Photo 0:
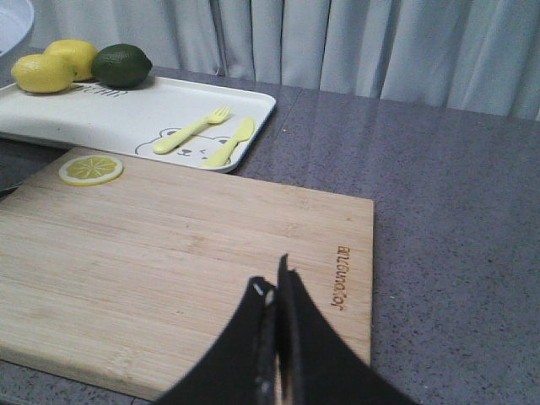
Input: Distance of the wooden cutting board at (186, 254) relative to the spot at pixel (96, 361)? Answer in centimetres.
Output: 10.3 centimeters
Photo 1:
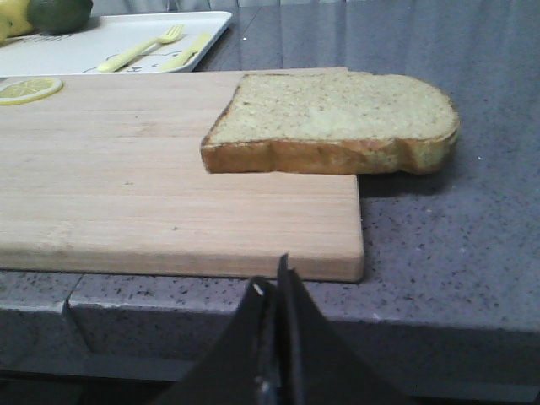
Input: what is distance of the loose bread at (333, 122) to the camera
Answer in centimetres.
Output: 24.1 centimeters
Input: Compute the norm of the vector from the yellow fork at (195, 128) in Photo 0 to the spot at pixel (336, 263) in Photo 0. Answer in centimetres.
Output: 29.2 centimeters
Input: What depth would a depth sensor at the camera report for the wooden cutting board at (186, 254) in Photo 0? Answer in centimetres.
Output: 32.7 centimeters
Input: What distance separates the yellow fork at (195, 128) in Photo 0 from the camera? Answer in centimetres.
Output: 54.0 centimeters
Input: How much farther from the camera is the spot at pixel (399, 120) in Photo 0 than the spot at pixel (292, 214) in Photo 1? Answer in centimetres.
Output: 45.2 centimeters
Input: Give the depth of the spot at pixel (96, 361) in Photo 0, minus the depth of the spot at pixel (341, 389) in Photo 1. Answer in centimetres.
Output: 18.1 centimeters
